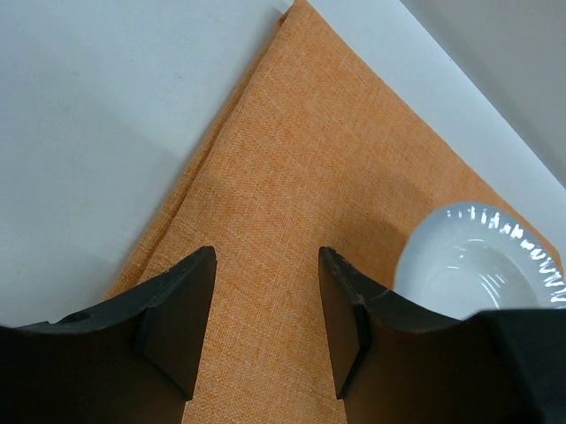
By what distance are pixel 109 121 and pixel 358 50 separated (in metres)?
0.25

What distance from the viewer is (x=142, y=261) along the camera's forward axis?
0.18 m

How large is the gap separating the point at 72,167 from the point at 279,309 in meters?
0.15

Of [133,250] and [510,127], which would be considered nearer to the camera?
[133,250]

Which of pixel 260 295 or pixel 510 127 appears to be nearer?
pixel 260 295

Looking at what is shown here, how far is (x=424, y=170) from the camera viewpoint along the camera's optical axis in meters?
0.35

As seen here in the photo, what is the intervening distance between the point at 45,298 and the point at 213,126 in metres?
0.14

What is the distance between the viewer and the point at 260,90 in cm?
24.5

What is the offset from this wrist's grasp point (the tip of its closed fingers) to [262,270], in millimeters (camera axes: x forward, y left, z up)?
(76, 9, -19)

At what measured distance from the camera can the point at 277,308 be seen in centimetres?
22.6

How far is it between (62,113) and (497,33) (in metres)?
0.51

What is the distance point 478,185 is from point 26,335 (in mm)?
440

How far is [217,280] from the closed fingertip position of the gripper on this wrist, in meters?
0.07

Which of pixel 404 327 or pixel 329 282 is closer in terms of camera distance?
pixel 404 327

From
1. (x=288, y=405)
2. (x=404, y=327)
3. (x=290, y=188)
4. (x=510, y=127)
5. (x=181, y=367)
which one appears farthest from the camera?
(x=510, y=127)

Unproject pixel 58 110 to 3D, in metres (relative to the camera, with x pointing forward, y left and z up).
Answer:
(0.186, 0.123, 0.058)

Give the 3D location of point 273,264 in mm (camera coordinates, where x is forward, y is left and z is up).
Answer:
(231, 8, -32)

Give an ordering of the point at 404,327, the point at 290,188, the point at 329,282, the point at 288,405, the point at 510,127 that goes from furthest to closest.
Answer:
the point at 510,127 → the point at 290,188 → the point at 288,405 → the point at 329,282 → the point at 404,327

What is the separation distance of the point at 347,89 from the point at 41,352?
0.982 ft

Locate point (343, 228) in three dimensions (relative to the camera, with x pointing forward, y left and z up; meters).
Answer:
(0.273, -0.046, -0.009)

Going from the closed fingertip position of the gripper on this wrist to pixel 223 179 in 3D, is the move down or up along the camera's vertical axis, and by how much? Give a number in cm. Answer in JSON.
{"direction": "up", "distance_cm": 3.9}

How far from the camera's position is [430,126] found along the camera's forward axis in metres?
0.39

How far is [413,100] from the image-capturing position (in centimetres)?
37.9

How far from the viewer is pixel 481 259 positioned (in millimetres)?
285

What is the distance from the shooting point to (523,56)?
460mm

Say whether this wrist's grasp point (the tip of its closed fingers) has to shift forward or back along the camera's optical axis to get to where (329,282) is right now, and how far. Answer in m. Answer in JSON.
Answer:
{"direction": "back", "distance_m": 0.026}

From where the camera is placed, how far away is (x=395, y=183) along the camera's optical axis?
320mm
